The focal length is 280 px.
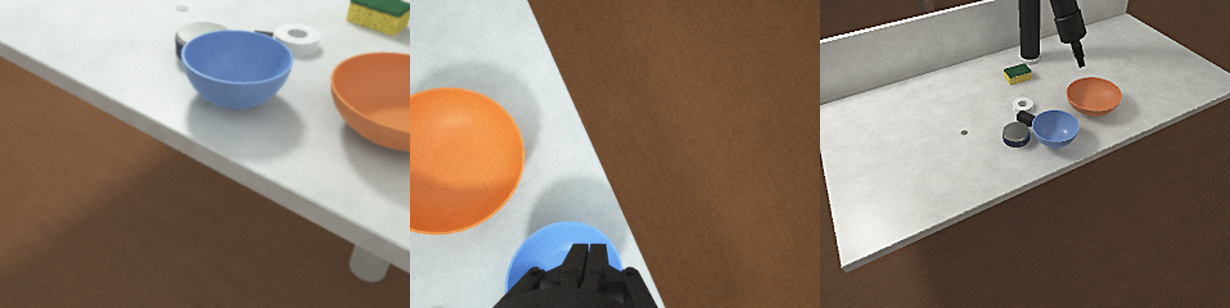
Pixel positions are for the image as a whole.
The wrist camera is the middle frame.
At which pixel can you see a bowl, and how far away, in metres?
[461, 159], 0.390 metres

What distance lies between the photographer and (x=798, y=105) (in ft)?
4.470

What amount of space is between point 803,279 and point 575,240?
123.4cm

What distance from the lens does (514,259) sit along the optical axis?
1.075 ft

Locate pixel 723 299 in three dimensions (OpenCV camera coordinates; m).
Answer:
(0.425, 0.569, 1.101)

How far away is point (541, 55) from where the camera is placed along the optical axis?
0.448 meters

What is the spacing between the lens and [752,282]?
113.9 cm

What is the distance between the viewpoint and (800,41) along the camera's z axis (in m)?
1.447

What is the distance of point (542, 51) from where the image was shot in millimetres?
450

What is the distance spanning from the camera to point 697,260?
1.110 meters

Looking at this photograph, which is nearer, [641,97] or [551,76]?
[551,76]

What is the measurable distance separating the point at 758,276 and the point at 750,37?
110.3 cm

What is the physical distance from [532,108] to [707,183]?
0.938 metres

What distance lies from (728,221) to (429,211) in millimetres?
1098

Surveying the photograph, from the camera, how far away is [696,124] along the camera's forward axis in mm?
1230

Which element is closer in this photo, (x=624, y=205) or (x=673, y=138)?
(x=624, y=205)

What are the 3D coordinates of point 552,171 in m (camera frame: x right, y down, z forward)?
(-0.092, 0.025, 0.416)

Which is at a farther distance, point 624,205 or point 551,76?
point 624,205
